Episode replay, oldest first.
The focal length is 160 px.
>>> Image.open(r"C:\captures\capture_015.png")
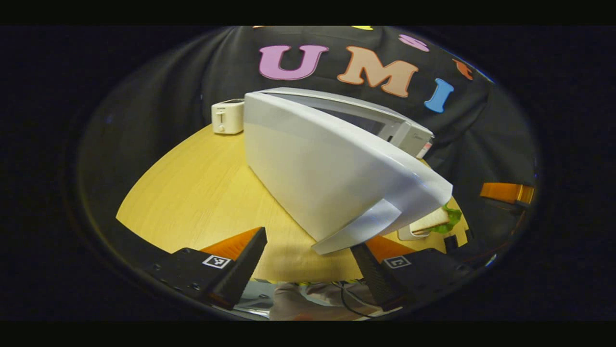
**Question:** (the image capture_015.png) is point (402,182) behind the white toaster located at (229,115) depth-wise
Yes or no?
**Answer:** No.

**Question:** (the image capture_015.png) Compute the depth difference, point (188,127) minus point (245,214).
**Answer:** Depth difference is 308mm.

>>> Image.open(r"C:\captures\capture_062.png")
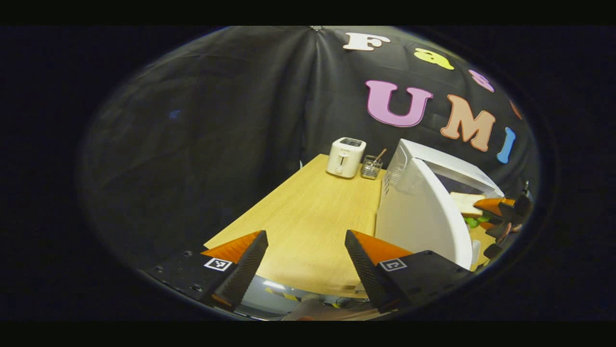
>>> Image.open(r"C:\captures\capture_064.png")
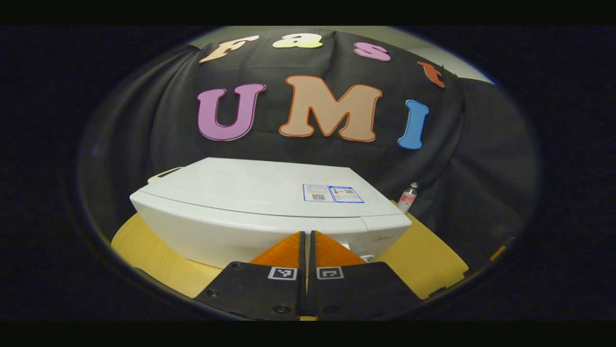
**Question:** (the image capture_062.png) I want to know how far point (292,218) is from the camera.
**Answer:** 378mm from the camera.

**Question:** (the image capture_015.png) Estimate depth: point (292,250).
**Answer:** About 241mm.

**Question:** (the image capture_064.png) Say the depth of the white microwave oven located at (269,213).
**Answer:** The camera is 160mm from the white microwave oven located at (269,213).

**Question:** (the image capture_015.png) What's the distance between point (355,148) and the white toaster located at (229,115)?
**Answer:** Roughly 533mm in a straight line.

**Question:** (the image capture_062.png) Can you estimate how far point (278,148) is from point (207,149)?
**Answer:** They're about 371mm apart.

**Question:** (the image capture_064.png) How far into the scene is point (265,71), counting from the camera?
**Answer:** 411mm, roughly.

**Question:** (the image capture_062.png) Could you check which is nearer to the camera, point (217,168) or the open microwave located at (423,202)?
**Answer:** It looks like the open microwave located at (423,202) is nearer.

